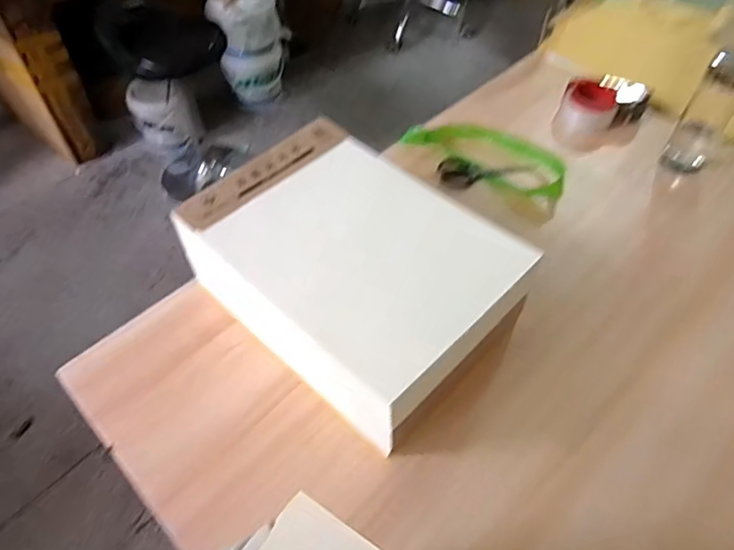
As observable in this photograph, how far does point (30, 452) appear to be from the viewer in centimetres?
142.8

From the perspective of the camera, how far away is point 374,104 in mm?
2258

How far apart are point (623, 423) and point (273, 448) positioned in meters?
0.43

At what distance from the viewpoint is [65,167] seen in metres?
2.02

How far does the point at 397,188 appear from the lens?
2.227ft

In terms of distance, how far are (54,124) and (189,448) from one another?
1774 millimetres

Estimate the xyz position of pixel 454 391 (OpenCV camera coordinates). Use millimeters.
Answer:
(108, 143, 685)

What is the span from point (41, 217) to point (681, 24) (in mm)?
1973

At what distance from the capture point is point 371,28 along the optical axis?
2.51m

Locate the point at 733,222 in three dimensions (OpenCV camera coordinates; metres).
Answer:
(0.559, -0.080, 0.870)

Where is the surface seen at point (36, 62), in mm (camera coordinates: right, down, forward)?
(-1106, -710, 1781)

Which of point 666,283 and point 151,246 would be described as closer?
point 666,283

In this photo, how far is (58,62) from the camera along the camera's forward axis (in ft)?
5.92

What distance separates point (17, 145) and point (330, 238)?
6.762 feet

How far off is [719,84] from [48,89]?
6.383 ft

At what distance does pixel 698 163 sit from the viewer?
36.25 inches

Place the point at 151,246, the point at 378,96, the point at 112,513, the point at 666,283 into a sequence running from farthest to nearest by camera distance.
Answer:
the point at 378,96, the point at 151,246, the point at 112,513, the point at 666,283

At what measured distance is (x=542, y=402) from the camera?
0.70 metres

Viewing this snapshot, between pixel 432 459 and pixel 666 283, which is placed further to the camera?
pixel 666 283

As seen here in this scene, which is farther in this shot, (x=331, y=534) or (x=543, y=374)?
(x=543, y=374)

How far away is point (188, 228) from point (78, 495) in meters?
1.07

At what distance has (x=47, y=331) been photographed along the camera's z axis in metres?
1.64

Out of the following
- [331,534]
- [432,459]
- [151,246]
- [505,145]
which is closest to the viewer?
[331,534]
